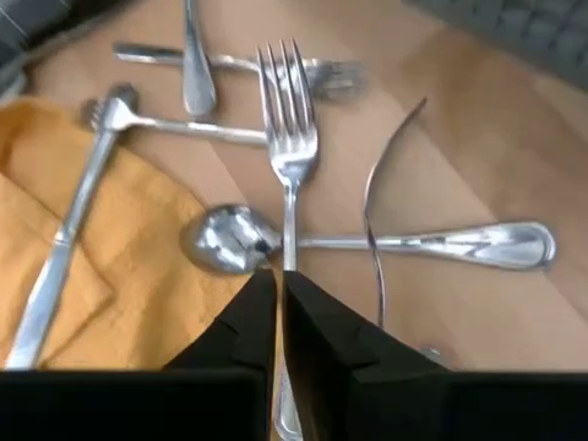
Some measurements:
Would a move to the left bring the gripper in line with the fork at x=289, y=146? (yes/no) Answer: No.
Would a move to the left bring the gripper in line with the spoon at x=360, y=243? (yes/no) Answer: No.
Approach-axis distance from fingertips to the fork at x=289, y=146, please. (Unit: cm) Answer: About 11.8 centimeters.
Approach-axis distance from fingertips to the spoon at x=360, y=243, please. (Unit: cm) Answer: Close to 8.5 centimeters.
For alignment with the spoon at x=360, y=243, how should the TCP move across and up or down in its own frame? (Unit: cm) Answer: Move the gripper 4.8 centimeters to the right and 2.6 centimeters down.
